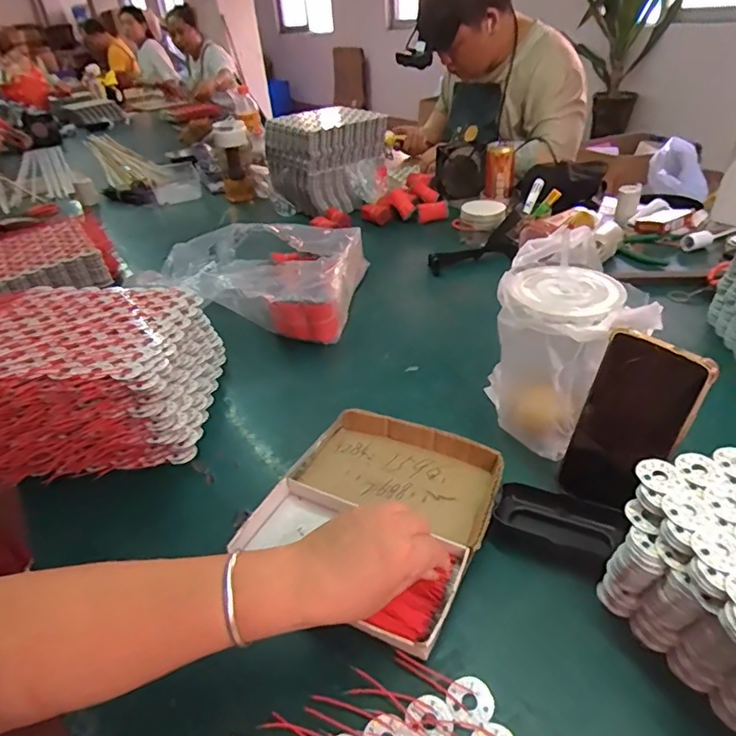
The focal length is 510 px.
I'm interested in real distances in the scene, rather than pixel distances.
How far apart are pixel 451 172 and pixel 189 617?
104.5 cm

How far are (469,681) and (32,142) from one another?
8.769 feet

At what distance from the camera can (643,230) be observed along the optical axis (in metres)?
0.905

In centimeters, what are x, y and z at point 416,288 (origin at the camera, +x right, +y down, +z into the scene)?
(8.3, -13.6, 86.6)

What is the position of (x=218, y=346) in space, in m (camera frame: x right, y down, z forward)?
(-0.208, -0.031, 0.710)

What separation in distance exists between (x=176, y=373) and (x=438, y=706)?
41.9 centimetres

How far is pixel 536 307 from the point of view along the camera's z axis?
463mm

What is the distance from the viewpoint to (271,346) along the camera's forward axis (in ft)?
2.471

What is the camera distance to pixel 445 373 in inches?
25.48

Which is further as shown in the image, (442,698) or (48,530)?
(48,530)

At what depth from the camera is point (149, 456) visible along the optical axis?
1.825ft

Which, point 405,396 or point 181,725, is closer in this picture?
point 181,725

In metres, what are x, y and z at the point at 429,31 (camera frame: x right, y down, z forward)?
(0.138, -0.755, 1.139)

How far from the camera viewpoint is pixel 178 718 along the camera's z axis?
0.354 meters

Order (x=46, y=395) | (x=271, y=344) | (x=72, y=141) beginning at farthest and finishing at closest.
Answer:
(x=72, y=141) > (x=271, y=344) > (x=46, y=395)

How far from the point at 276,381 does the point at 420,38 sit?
3.122 ft

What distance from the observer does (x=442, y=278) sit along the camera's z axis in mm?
874

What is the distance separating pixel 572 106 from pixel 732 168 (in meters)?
0.908

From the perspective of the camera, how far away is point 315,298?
70.0 cm

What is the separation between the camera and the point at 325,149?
3.482 feet

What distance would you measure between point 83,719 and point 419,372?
47.0 centimetres

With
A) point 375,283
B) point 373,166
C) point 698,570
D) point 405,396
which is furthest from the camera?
point 373,166
